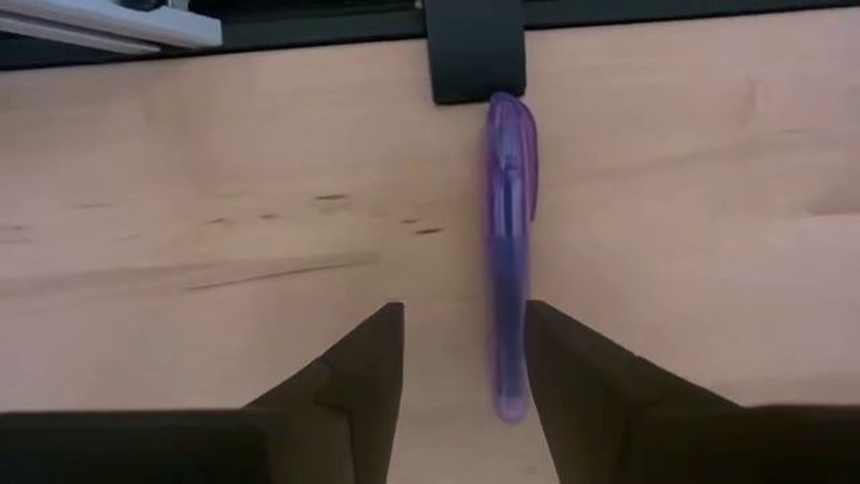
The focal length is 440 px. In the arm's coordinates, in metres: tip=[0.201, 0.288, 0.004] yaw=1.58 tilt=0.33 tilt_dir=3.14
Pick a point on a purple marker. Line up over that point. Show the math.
Purple marker: pixel (509, 242)
Spot straight below the gripper: (463, 307)
Error right in the picture ≈ 0.011 m
Error up in the picture ≈ 0.019 m
Picture right, in the arm's axes = (cos(yaw), sin(yaw)) = (cos(1.58), sin(1.58)) = (-0.009, 1.000)
Picture up, in the arm's axes = (-sin(yaw), cos(yaw)) = (-1.000, -0.009)
Move = error right × picture right + error up × picture up = 0.011 × (-0.009, 1.000) + 0.019 × (-1.000, -0.009) = (-0.019, 0.011) m
New position = tip + move = (0.201, 0.288) + (-0.019, 0.011) = (0.182, 0.299) m
Length of the move = √((-0.019)² + 0.011²) = 0.022 m
Already lined up (within 0.02 m)? 0.022 ≥ 0.02, so no
